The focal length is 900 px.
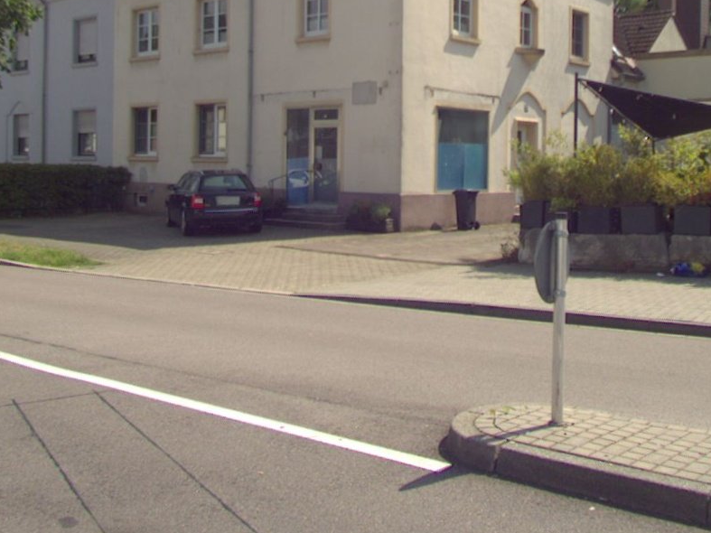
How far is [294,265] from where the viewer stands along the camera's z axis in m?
15.7

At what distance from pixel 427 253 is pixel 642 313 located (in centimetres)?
755

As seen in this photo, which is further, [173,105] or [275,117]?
[173,105]

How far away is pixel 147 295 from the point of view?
11.9 meters

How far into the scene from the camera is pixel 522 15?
2431 centimetres

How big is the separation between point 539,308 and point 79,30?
23.9 meters

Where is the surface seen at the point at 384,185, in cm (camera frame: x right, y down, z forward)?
(67, -183, 2083)

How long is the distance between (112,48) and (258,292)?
1822 centimetres

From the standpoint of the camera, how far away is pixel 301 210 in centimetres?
2254

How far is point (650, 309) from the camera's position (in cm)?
1010

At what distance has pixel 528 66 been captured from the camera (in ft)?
79.1

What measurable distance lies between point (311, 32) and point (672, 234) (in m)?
11.2

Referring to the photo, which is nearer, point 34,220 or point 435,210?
point 435,210

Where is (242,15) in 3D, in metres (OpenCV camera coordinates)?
(-3.07, -6.56, 23.81)

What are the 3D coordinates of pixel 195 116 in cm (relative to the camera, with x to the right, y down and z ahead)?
(-459, -417, 2557)

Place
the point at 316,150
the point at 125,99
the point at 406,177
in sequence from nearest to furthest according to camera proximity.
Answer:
the point at 406,177
the point at 316,150
the point at 125,99

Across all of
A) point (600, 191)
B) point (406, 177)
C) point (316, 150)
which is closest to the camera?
point (600, 191)

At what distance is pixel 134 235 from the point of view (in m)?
21.5

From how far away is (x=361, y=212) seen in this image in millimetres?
20841

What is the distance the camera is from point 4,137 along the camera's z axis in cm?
3314

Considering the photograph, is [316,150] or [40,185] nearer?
[316,150]

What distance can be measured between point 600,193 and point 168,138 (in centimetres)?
1603

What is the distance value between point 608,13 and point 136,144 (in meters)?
15.3
